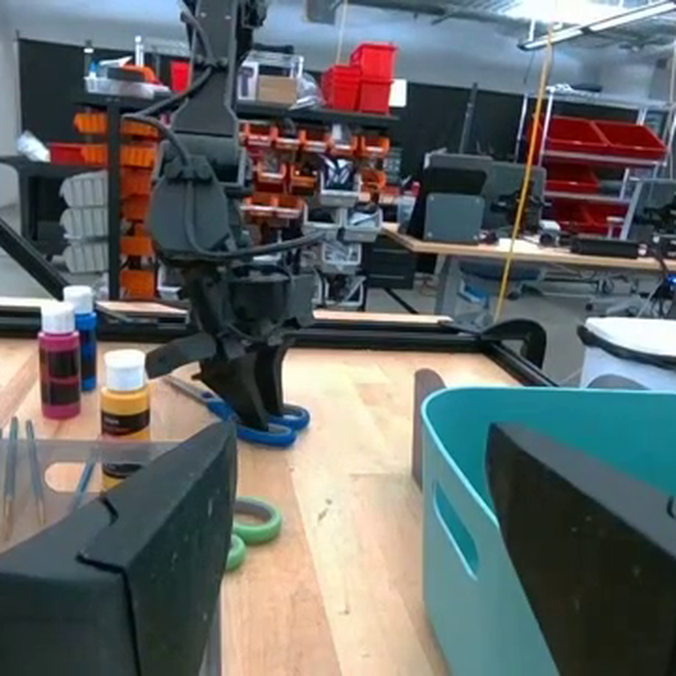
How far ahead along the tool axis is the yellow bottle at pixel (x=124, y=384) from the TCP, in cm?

Roughly 29.3 centimetres

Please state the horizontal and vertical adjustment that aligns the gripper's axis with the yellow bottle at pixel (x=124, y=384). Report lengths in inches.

Left 5.4 inches, down 4.8 inches

